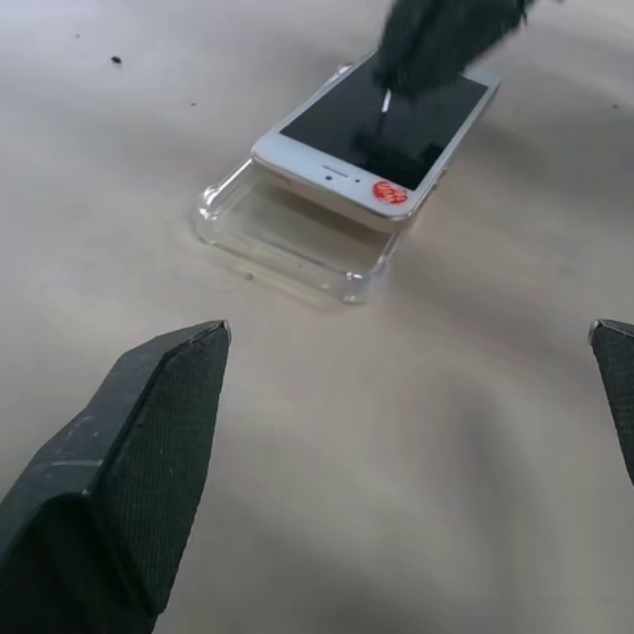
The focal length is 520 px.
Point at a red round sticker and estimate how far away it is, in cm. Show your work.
Location: (387, 192)
Endpoints: (374, 186), (405, 200)
Size in pixels = √((405 - 374)² + (200 - 186)²) = 34 px
Physical size ≈ 1.0 cm
Depth = focal length · physical size / size in pixels = 520 · 1.0 / 34 = 15.3 cm
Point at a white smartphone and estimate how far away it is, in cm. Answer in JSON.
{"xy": [367, 157], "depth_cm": 16.6}
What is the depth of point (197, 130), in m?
0.178
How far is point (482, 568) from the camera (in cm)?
10.3
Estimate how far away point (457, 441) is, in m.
0.121
